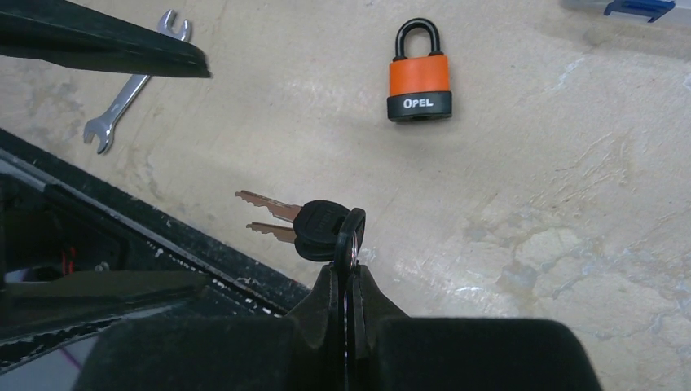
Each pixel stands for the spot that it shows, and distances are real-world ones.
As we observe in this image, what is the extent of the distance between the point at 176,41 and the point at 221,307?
0.953 feet

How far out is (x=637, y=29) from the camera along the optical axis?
225 mm

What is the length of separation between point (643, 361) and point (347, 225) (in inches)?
10.21

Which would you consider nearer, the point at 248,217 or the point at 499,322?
the point at 499,322

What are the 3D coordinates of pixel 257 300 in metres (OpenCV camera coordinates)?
(-0.090, 0.094, 0.335)

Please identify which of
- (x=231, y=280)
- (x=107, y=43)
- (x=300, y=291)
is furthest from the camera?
(x=231, y=280)

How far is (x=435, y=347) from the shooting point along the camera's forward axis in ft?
0.104

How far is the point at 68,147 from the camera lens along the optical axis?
0.383 metres

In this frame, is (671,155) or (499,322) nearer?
(499,322)

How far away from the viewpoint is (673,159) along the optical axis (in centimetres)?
22.7

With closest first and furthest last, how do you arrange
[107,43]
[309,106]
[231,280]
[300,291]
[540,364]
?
[540,364]
[107,43]
[309,106]
[300,291]
[231,280]

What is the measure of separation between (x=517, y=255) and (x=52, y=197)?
474 mm

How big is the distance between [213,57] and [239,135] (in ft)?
0.245

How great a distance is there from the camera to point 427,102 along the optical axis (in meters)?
0.245

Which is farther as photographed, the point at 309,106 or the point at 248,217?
the point at 248,217

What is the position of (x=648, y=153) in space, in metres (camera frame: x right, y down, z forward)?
(0.196, -0.031, 0.231)

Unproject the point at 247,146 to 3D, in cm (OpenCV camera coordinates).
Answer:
(-9.4, -4.9, 31.8)

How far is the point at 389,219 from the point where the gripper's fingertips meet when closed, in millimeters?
144

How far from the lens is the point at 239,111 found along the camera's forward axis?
0.316 m

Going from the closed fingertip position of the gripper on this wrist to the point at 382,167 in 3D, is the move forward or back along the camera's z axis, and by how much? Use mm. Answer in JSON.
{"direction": "forward", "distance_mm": 136}

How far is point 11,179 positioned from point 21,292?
41.6cm

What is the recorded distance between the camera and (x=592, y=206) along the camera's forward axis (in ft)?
0.800

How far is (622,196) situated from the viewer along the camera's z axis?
23.8 centimetres

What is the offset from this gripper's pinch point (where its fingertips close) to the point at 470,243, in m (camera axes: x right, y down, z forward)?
(0.093, 0.007, 0.123)

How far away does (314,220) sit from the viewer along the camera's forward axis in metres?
0.144

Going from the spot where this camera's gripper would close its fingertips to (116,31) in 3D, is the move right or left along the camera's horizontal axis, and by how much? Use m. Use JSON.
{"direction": "left", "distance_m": 0.065}

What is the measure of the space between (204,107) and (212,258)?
14.4 cm
